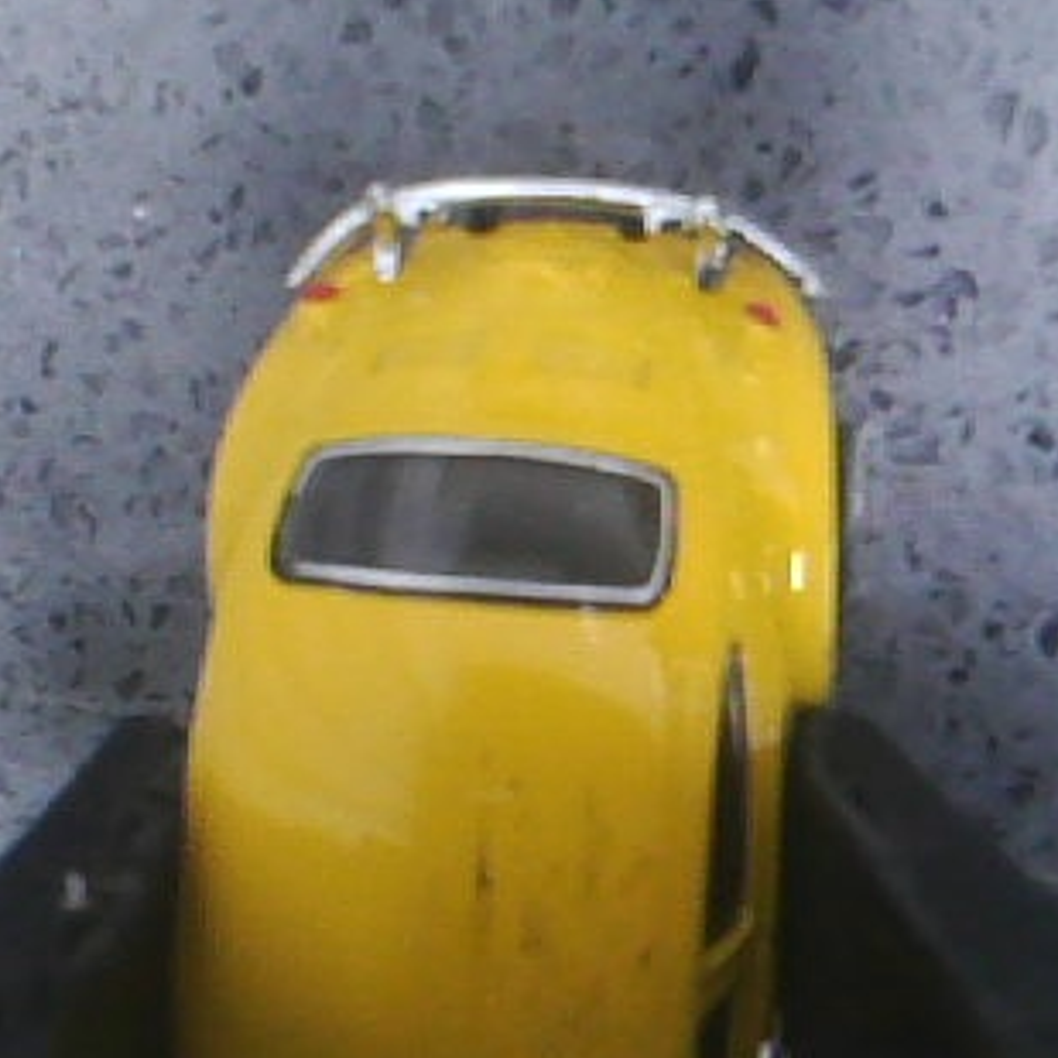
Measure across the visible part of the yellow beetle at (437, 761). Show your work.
Physical size ~ 3.5 cm
Opposite edges: (193, 749), (778, 779)
Size in the image = sqrt((778 - 193)**2 + (779 - 749)**2) = 586 px
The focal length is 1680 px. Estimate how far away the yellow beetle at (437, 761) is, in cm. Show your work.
Depth = focal length * physical size / size in the image = 1680 * 3.5 / 586 = 10.0 cm
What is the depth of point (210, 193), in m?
0.143
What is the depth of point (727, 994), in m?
0.099
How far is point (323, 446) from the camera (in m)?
0.105
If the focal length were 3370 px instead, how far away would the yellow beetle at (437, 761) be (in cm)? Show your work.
Depth = focal length * physical size / size in the image = 3370 * 3.5 / 586 = 20.1 cm
